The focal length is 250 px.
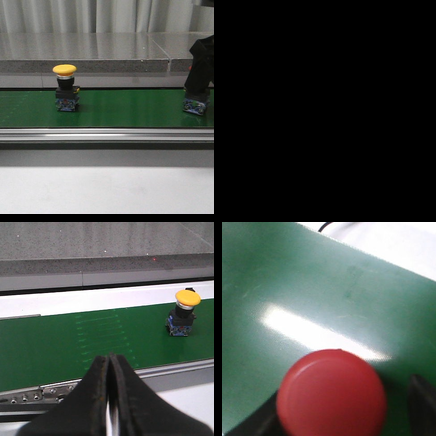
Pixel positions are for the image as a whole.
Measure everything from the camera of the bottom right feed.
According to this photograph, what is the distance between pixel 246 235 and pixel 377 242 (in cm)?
12.3

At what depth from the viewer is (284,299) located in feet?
0.585

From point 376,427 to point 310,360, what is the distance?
0.031 meters

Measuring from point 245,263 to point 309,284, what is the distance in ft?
0.164

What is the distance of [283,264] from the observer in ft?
0.601

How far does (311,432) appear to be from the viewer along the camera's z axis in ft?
0.270

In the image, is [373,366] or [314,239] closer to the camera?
[373,366]

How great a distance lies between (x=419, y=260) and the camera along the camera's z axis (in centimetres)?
23.9

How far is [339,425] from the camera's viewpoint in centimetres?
8.2

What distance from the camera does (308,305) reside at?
17.5 centimetres

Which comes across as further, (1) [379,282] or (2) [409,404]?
(1) [379,282]

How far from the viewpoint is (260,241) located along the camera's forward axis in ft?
0.621

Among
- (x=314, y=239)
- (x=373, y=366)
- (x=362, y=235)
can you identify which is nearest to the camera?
(x=373, y=366)

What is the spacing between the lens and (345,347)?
6.52 inches

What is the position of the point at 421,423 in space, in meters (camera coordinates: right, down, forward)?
(0.034, 0.034, 0.091)

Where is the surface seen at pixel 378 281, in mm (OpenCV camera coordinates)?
(33, -32, 169)

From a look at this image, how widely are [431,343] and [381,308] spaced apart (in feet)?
0.126
